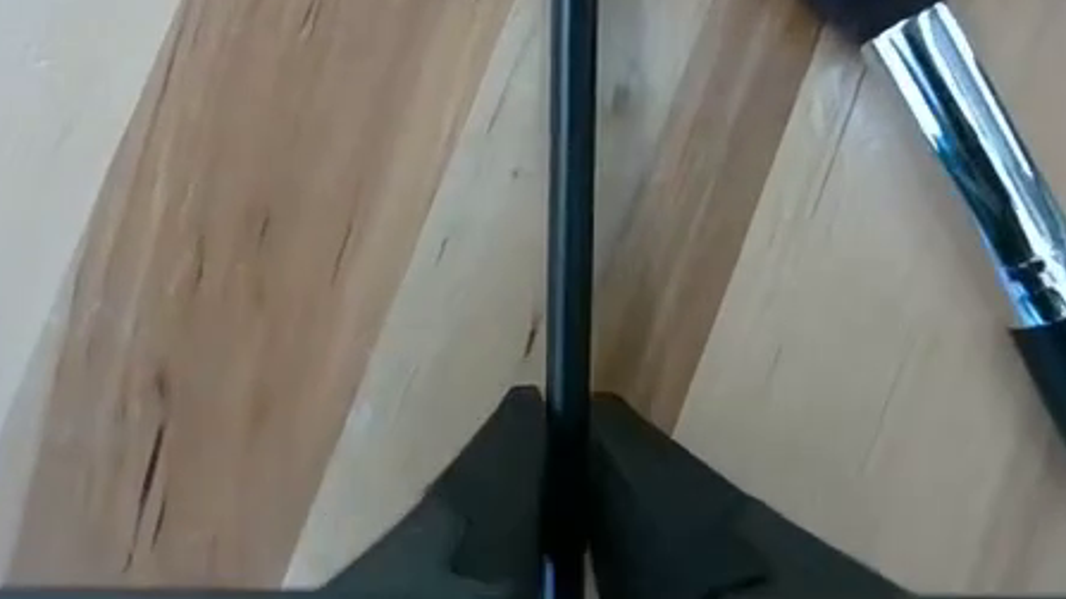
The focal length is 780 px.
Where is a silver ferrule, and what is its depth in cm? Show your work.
Location: (924, 53)
Opposite edges: (908, 20), (1065, 318)
Span in pixels = √((1065 − 908)² + (318 − 20)²) = 337 px
Actual span ≈ 3.9 cm
Distance = focal length × actual span / span in pixels = 780 × 3.9 / 337 = 9.0 cm
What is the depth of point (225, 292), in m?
0.09
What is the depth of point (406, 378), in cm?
9.2
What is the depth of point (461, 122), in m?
0.09
